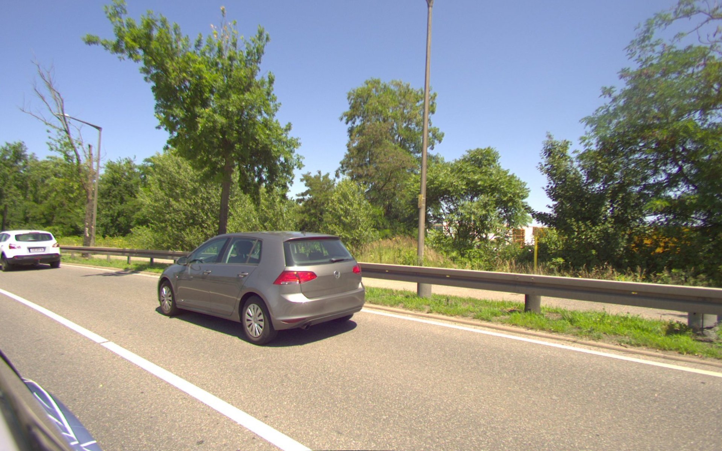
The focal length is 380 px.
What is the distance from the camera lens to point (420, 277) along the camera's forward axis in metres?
6.73

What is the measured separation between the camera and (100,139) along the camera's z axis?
26345mm

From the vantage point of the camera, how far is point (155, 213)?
75.0ft

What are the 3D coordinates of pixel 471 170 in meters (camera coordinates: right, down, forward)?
(5.05, -2.28, 16.36)

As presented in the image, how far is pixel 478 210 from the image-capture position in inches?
589

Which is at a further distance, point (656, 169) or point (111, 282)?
point (111, 282)

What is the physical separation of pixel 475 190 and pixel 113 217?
40515 millimetres

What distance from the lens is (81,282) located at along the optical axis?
11.4 metres

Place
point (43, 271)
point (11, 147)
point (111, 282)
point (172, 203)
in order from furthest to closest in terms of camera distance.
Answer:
point (11, 147) → point (172, 203) → point (43, 271) → point (111, 282)

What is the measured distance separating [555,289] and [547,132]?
19.8ft

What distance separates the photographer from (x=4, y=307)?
7631 mm

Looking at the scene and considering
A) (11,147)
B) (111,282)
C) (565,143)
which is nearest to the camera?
(565,143)

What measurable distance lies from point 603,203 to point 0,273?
20.2 metres

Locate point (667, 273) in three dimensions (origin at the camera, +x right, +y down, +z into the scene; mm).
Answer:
(7033, 1082, 8447)

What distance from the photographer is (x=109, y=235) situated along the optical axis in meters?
41.3

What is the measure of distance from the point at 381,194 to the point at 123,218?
3003 cm

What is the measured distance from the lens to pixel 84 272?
14.4 meters

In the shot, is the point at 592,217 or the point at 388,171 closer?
the point at 592,217

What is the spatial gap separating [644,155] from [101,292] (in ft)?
44.5

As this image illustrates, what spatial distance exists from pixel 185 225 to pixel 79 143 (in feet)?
25.9

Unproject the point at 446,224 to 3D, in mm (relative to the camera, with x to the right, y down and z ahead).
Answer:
(4439, -9, 18200)

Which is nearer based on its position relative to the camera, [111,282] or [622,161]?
[622,161]

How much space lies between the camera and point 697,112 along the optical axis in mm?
8874
